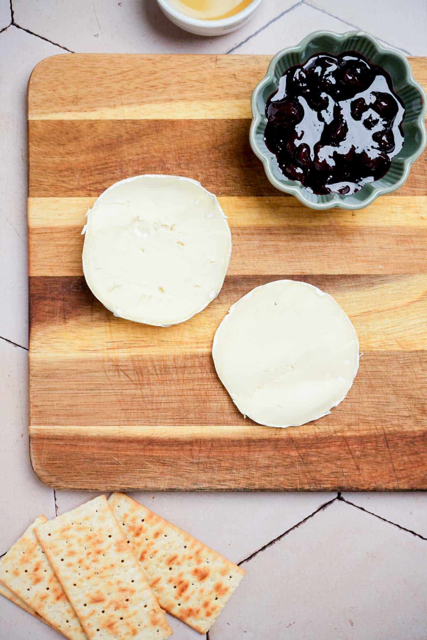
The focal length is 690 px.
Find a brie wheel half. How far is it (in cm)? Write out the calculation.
Pixel: (156, 248)
Edges: (135, 321), (176, 176)
Apparent size = sqrt((176 - 135)^2 + (321 - 176)^2) = 151 px
True size: about 11.0 cm
Depth = focal length * true size / apparent size = 690 * 11.0 / 151 = 50.3 cm
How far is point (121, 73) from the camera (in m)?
0.52
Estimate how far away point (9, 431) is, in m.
0.54
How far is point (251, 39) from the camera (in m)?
0.55
